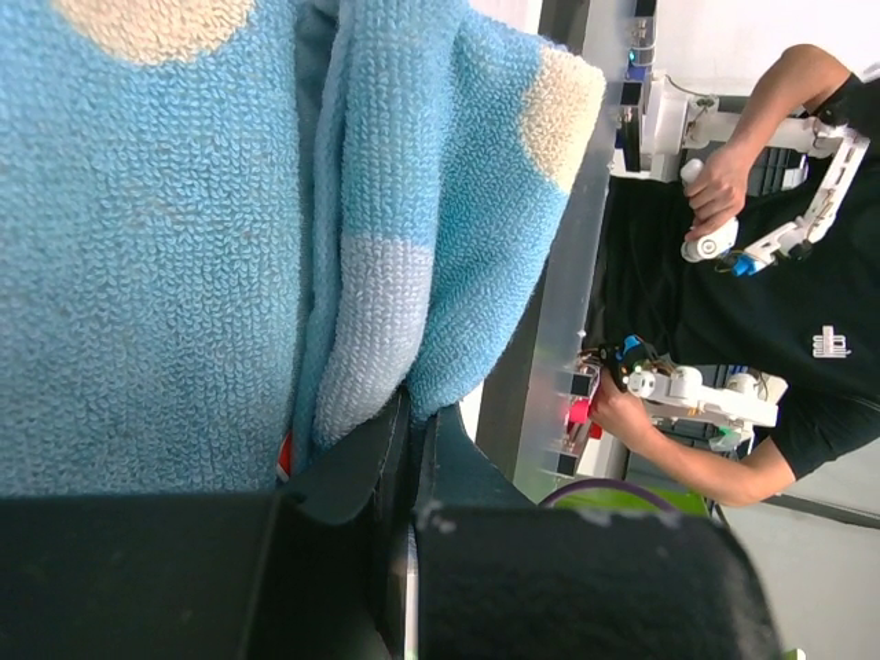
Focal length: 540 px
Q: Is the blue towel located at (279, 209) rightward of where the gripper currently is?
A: No.
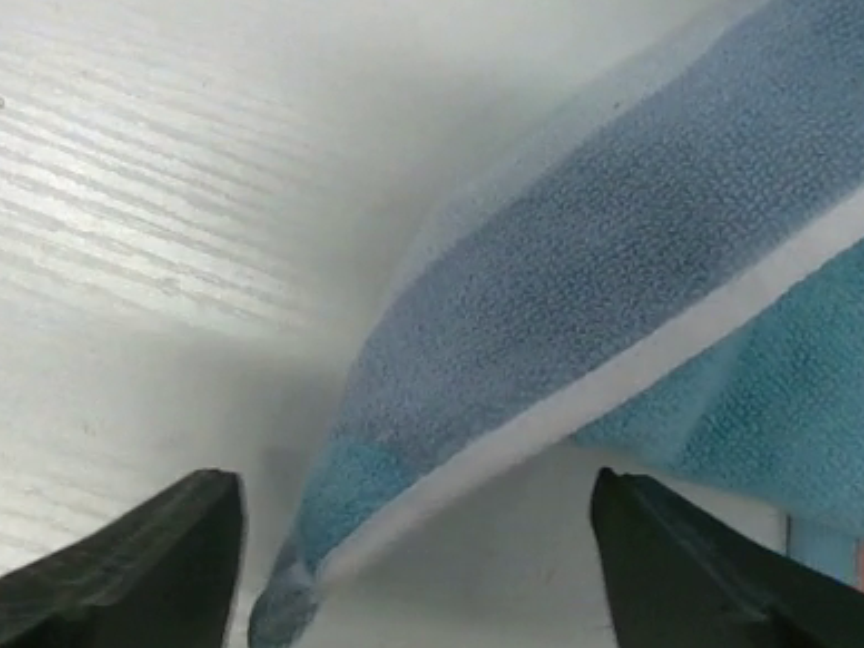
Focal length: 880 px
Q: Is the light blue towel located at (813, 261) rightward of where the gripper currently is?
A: Yes.
